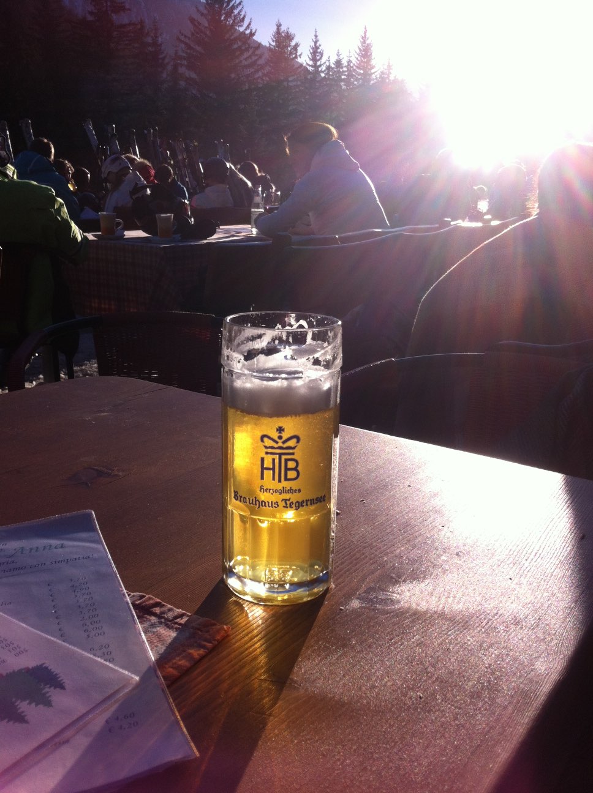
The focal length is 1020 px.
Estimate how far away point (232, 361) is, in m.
1.178
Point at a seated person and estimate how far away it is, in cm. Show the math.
Pixel: (324, 188)
Endpoints: (305, 125), (338, 232)
Size in the image = sqrt((338 - 305)^2 + (232 - 125)^2) = 112 px
Actual size: about 52.2 cm
Depth = focal length * actual size / size in the image = 1020 * 52.2 / 112 = 475.4 cm
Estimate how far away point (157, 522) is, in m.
1.310
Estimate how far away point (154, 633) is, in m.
1.127
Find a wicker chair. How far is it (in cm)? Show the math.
Pixel: (139, 348)
Endpoints: (19, 348), (219, 348)
Size in the image = 219 - 19 = 200 px
Actual size: about 47.5 cm
Depth = focal length * actual size / size in the image = 1020 * 47.5 / 200 = 242.2 cm
